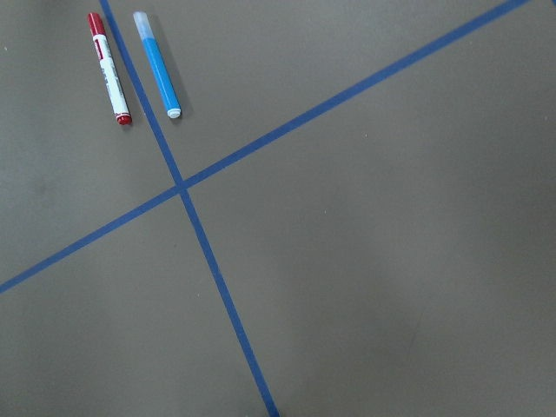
### For this image, determine the depth of the spot at pixel [45, 28]. Give it in mm. Reply in plain English.
In this image, the depth of the spot at pixel [45, 28] is roughly 515 millimetres.

### From this vantage point, how far off is the spot at pixel [206, 43] (mm)? Reply in plain English.
The spot at pixel [206, 43] sits 442 millimetres from the camera.

### If I'm looking through this camera, how far away is the spot at pixel [378, 34] (mm)? Reply in plain English.
The camera's distance to the spot at pixel [378, 34] comes out to 384 millimetres.

### For this image, determine the depth of the spot at pixel [164, 297]. Give it in mm. Reply in plain English.
The estimated depth of the spot at pixel [164, 297] from the camera is 443 millimetres.

### Find the depth of the spot at pixel [512, 248]. Give it in mm. Reply in plain English.
The spot at pixel [512, 248] is at a depth of 341 millimetres.

### what is distance between the spot at pixel [45, 28] and the spot at pixel [420, 385]
Give it in mm. Reply in plain English.
As the crow flies, the spot at pixel [45, 28] to the spot at pixel [420, 385] is 600 millimetres.

### What's the distance from my viewpoint to the spot at pixel [420, 385] (mm)? Reply in plain English.
In this image, the depth of the spot at pixel [420, 385] is roughly 358 millimetres.

